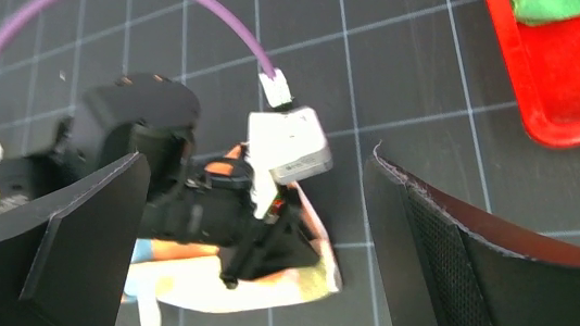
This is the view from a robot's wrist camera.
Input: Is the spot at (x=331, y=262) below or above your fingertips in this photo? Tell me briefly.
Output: The spot at (x=331, y=262) appears below the fingertips in the photo.
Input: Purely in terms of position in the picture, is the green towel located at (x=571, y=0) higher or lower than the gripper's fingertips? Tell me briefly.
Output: The green towel located at (x=571, y=0) is higher in the picture.
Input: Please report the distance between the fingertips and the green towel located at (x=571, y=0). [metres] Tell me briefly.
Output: The gap is 0.334 m.
